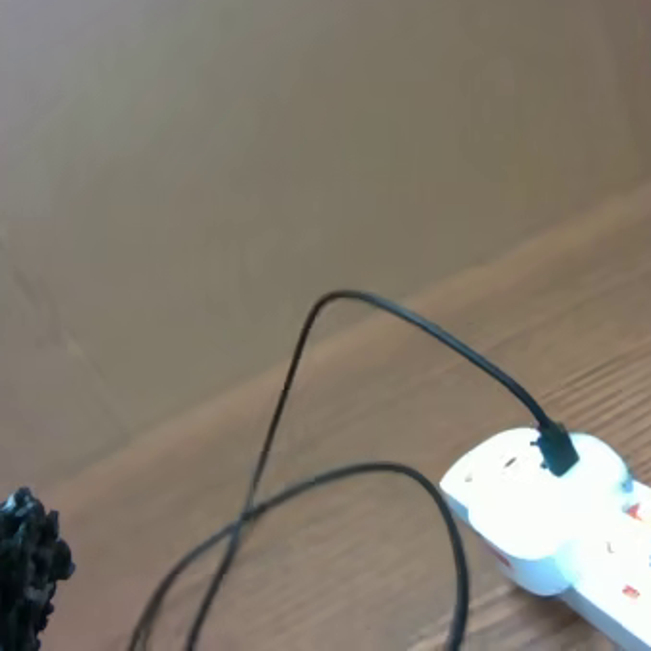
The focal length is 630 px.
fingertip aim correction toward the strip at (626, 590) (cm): 10.1 right, 13.5 down
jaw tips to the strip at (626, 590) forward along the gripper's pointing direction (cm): 10.6
